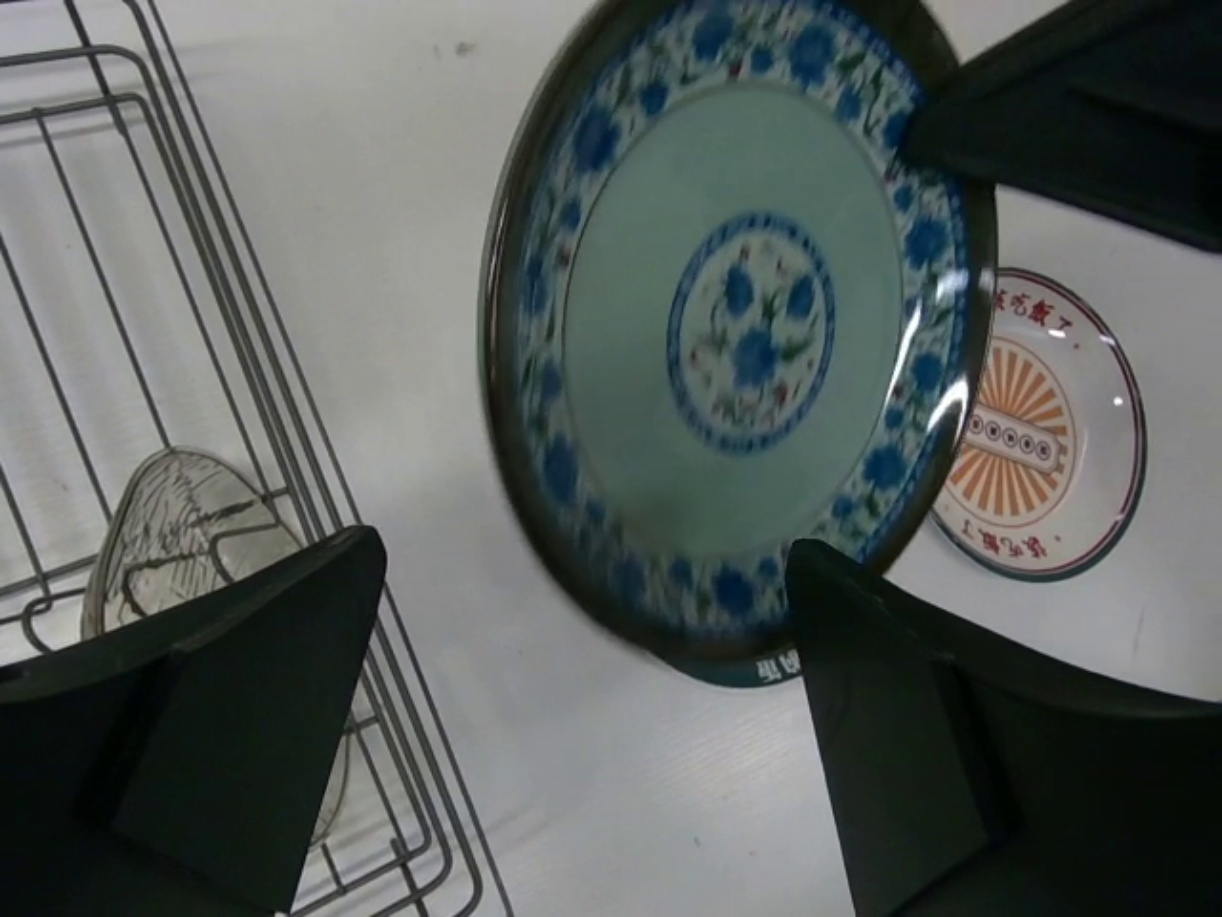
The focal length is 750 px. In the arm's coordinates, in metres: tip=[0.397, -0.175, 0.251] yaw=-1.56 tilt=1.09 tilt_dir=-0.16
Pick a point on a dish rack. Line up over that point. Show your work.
Dish rack: at (115, 287)
Spot straight below the gripper: (580, 549)
Offset right in the picture: about -0.159 m
Offset up in the picture: about 0.131 m
Picture right, in the arm's axes = (cos(yaw), sin(yaw)) = (cos(-1.56), sin(-1.56)) = (0.011, -1.000)
Picture up, in the arm's axes = (-sin(yaw), cos(yaw)) = (1.000, 0.011)
Move = offset right * picture right + offset up * picture up = -0.159 * (0.011, -1.000) + 0.131 * (1.000, 0.011) = (0.129, 0.160) m
New position = tip + move = (0.397, -0.175) + (0.129, 0.160) = (0.526, -0.015) m
Length of the move = sqrt(0.129^2 + 0.160^2) = 0.206 m
Lined up to begin with (within 0.02 m)? 0.206 >= 0.02, so no
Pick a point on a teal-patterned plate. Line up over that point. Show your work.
Teal-patterned plate: at (736, 335)
Spot straight below the gripper: (580, 549)
Offset right in the picture: about 0.032 m
Offset up in the picture: about 0.047 m
Picture right, in the arm's axes = (cos(yaw), sin(yaw)) = (cos(-1.56), sin(-1.56)) = (0.011, -1.000)
Picture up, in the arm's axes = (-sin(yaw), cos(yaw)) = (1.000, 0.011)
Move = offset right * picture right + offset up * picture up = 0.032 * (0.011, -1.000) + 0.047 * (1.000, 0.011) = (0.047, -0.031) m
New position = tip + move = (0.397, -0.175) + (0.047, -0.031) = (0.444, -0.206) m
Length of the move = sqrt(0.047^2 + (-0.031)^2) = 0.056 m
Lined up to begin with (within 0.02 m)? 0.056 >= 0.02, so no
